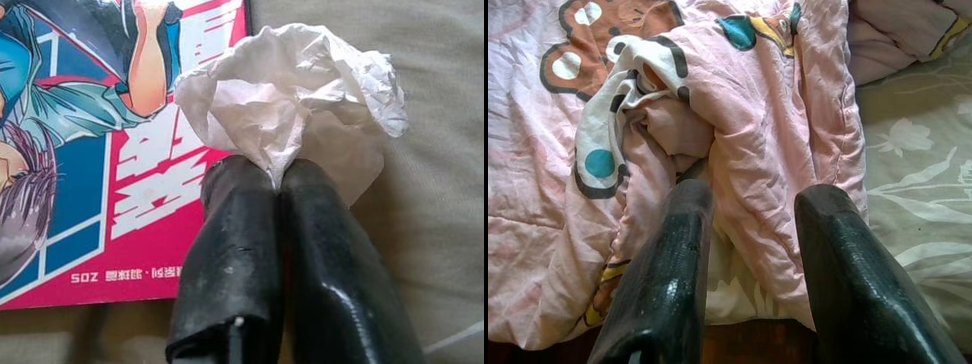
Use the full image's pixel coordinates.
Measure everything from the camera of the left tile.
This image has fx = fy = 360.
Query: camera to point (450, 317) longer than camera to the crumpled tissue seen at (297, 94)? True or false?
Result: True.
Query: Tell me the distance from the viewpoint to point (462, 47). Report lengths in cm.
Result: ~14.9 cm.
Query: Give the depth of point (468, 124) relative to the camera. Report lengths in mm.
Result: ~140 mm.
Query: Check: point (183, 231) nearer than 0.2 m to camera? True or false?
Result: True.
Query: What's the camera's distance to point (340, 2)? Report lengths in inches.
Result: ~6.0 in.
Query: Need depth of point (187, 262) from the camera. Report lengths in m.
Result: ~0.073 m.
